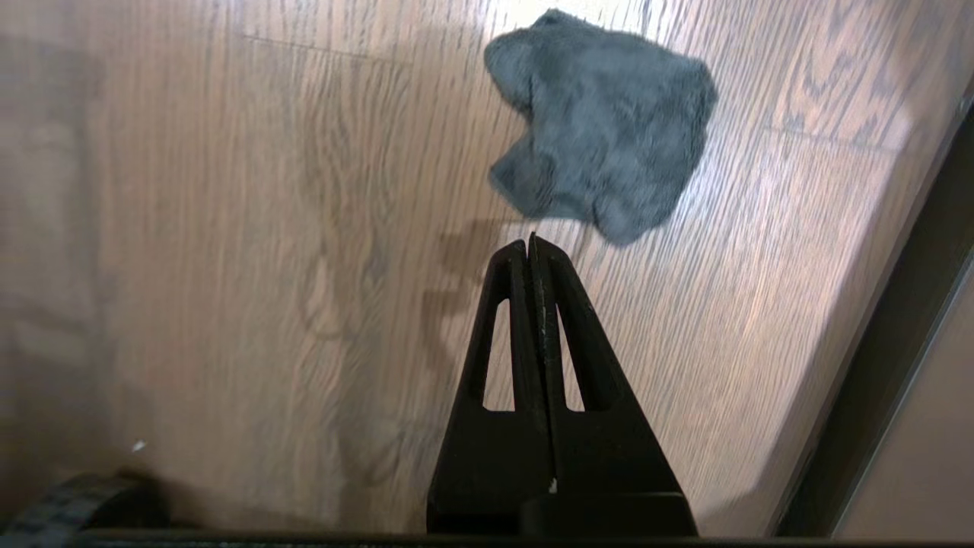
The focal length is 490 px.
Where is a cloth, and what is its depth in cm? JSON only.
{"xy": [601, 122], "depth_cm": 29.0}
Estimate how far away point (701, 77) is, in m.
0.287
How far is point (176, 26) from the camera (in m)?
0.345
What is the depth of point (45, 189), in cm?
38.8
